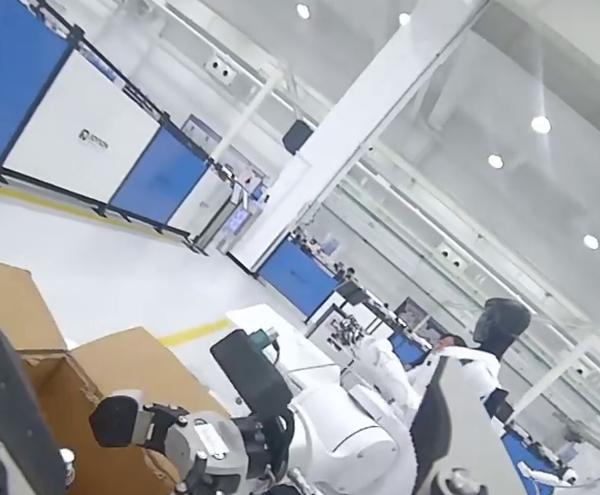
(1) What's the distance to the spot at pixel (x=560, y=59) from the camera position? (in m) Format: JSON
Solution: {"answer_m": 7.96}
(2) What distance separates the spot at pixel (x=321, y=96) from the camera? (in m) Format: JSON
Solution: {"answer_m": 9.30}
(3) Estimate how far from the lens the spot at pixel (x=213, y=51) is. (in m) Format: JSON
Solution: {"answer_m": 8.93}
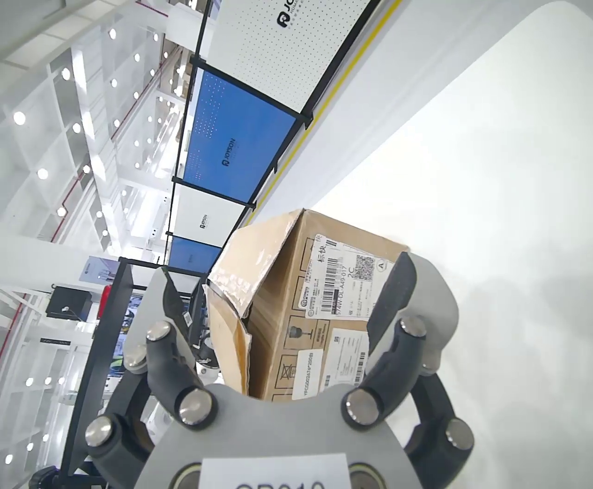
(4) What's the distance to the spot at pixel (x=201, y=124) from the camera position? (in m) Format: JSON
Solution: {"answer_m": 2.16}
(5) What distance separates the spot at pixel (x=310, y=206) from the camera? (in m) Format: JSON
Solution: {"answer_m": 1.85}
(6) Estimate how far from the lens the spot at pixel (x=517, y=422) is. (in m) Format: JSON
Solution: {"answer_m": 0.16}
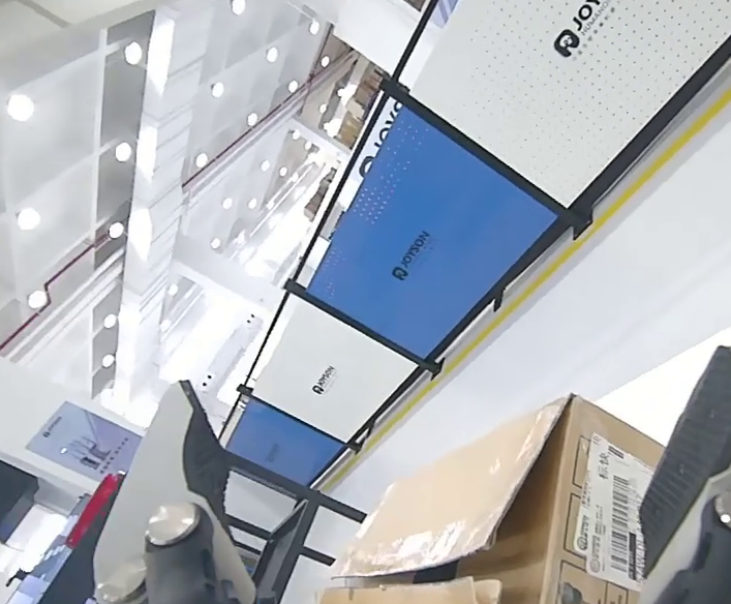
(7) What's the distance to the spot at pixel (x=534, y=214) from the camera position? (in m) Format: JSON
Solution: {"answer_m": 2.43}
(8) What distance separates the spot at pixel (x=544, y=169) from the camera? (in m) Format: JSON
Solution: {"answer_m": 2.33}
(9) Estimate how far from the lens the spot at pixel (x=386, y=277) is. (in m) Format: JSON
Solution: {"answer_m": 2.86}
